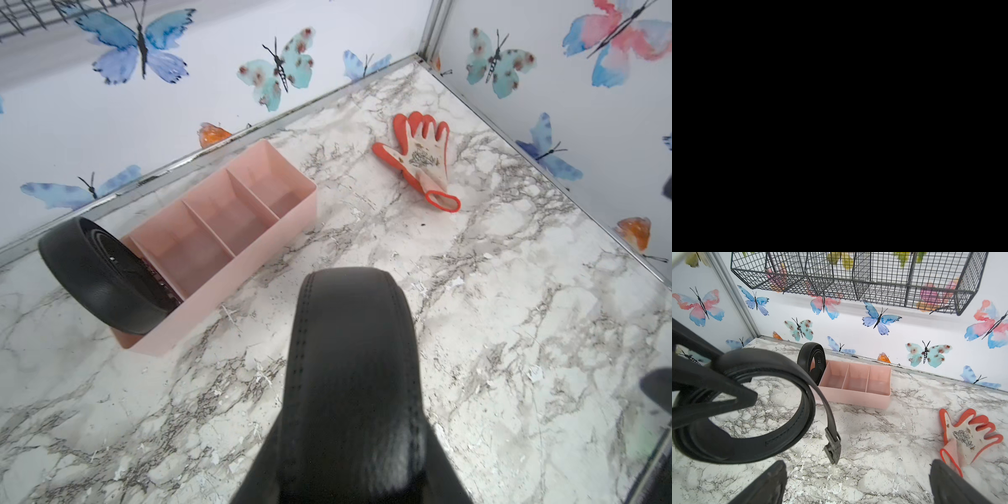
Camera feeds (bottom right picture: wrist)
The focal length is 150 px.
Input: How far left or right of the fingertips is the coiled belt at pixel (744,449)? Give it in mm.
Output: Left 140 millimeters.
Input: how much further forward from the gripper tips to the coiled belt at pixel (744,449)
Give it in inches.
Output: Approximately 2.7 inches.
